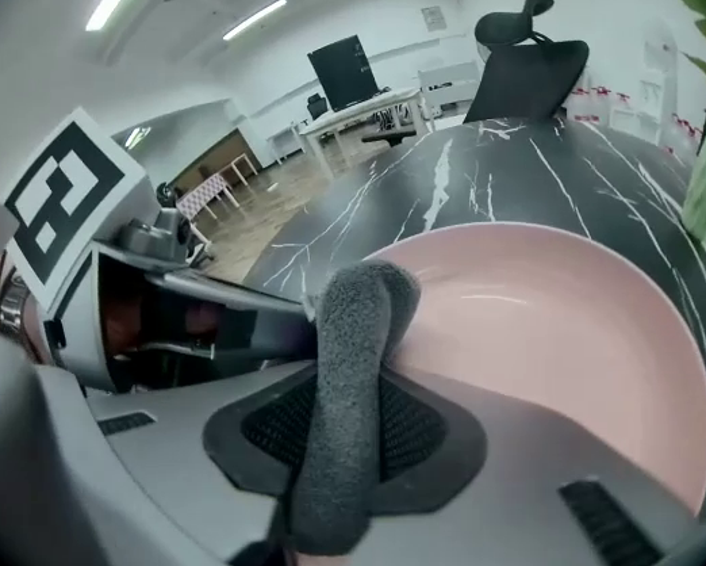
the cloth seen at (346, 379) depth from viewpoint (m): 0.08
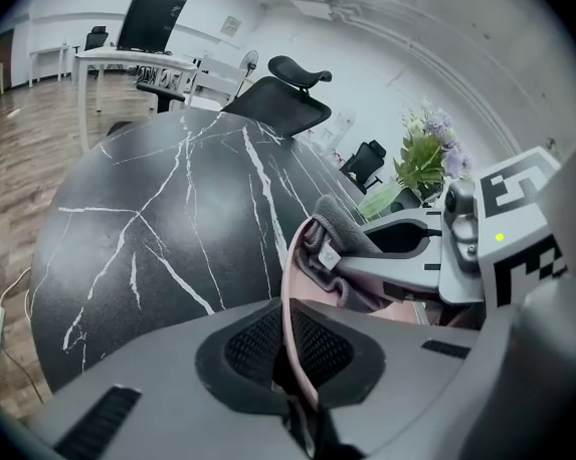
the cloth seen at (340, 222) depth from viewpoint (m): 0.13
